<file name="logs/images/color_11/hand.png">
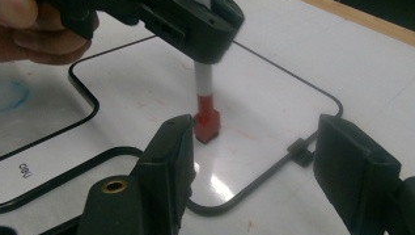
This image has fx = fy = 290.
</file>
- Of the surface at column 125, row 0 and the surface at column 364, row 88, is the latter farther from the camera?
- Yes
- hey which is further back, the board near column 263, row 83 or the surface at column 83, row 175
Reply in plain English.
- Of the board near column 263, row 83 and the surface at column 83, row 175, the one with the larger depth is the board near column 263, row 83.
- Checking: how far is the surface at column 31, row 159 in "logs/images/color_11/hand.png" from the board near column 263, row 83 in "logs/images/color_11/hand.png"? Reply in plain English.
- In the real scene, the surface at column 31, row 159 in "logs/images/color_11/hand.png" and the board near column 263, row 83 in "logs/images/color_11/hand.png" are separated by 18.6 centimeters, point to point.
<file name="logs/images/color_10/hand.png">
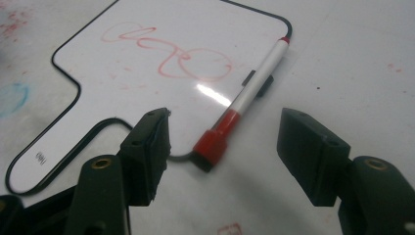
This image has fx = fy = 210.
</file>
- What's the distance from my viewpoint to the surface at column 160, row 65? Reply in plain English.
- From the viewpoint of this photo, the surface at column 160, row 65 is 19.0 centimeters away.
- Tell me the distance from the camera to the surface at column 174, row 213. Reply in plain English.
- From where the picture was taken, the surface at column 174, row 213 is about 13.4 centimeters away.
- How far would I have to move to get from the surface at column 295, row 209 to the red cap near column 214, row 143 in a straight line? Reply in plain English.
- The surface at column 295, row 209 and the red cap near column 214, row 143 are 6.1 centimeters apart.
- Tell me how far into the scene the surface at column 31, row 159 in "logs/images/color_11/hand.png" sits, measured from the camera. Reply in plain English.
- The surface at column 31, row 159 in "logs/images/color_11/hand.png" is at a depth of 19.0 centimeters.
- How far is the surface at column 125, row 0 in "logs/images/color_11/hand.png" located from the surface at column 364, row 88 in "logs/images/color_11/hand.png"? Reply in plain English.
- The actual distance between the surface at column 125, row 0 in "logs/images/color_11/hand.png" and the surface at column 364, row 88 in "logs/images/color_11/hand.png" is close to 22.6 centimeters.
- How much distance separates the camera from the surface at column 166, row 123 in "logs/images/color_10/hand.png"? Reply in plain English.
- The estimated depth of the surface at column 166, row 123 in "logs/images/color_10/hand.png" from the camera is 9.9 centimeters.
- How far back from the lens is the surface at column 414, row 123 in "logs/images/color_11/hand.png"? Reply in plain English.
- The range from the camera to the surface at column 414, row 123 in "logs/images/color_11/hand.png" is 22.2 centimeters.
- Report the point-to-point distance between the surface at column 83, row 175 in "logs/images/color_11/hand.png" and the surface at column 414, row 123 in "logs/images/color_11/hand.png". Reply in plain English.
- The distance from the surface at column 83, row 175 in "logs/images/color_11/hand.png" to the surface at column 414, row 123 in "logs/images/color_11/hand.png" is 25.5 centimeters.
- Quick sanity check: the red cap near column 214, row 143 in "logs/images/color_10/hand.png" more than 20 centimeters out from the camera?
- No
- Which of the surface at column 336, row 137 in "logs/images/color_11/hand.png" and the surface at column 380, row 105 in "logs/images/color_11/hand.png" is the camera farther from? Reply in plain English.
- Seen from the camera, of the surface at column 336, row 137 in "logs/images/color_11/hand.png" and the surface at column 380, row 105 in "logs/images/color_11/hand.png" the further one is the surface at column 380, row 105 in "logs/images/color_11/hand.png".
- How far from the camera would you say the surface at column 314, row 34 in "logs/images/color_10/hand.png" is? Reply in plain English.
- The distance between the lens and the surface at column 314, row 34 in "logs/images/color_10/hand.png" is 17.8 centimeters.
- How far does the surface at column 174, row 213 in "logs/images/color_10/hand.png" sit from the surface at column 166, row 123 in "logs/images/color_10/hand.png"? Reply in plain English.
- The straight-line distance between the surface at column 166, row 123 in "logs/images/color_10/hand.png" and the surface at column 174, row 213 in "logs/images/color_10/hand.png" is 6.7 centimeters.
